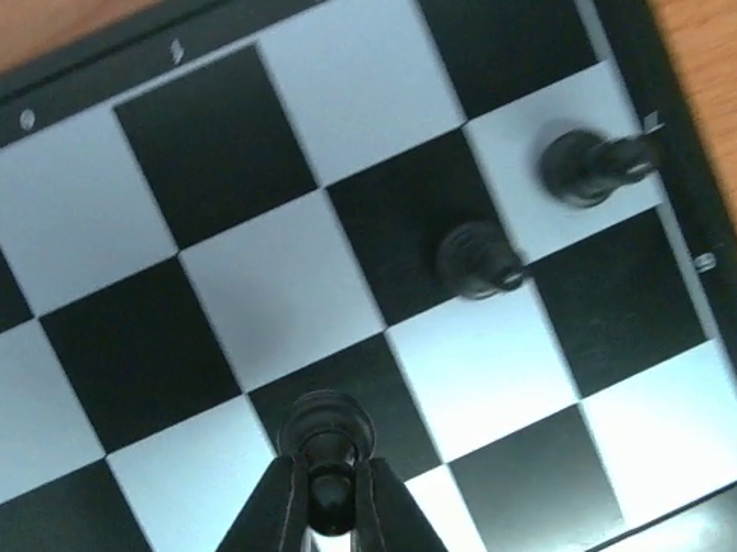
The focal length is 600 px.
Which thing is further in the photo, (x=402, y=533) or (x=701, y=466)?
(x=701, y=466)

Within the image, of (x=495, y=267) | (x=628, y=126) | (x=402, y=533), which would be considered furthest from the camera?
(x=628, y=126)

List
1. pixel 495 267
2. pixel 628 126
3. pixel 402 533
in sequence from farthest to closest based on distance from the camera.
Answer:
pixel 628 126
pixel 495 267
pixel 402 533

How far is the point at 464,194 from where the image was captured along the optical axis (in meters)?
0.122

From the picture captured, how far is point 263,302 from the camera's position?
11.9cm

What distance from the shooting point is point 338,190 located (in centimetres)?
11.9

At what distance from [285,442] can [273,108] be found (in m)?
0.064

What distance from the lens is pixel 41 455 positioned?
11.6 cm

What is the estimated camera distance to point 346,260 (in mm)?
120

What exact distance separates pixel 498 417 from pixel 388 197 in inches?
2.03

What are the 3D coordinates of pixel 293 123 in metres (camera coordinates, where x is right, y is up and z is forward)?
(-0.015, 0.030, 0.117)

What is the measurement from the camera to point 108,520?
0.119 m

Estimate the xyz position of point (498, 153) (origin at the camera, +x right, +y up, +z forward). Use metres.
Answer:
(0.026, 0.025, 0.122)

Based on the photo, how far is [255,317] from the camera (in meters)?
0.119

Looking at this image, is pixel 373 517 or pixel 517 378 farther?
pixel 517 378

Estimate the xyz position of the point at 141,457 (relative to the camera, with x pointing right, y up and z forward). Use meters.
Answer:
(-0.047, -0.037, 0.119)

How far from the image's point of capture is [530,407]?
0.418ft

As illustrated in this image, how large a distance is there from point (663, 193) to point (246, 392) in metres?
0.096

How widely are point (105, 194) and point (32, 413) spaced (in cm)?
4.7

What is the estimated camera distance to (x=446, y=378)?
0.125 m

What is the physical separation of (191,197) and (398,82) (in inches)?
1.85

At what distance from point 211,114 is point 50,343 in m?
0.056

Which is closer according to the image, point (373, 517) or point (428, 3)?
point (373, 517)
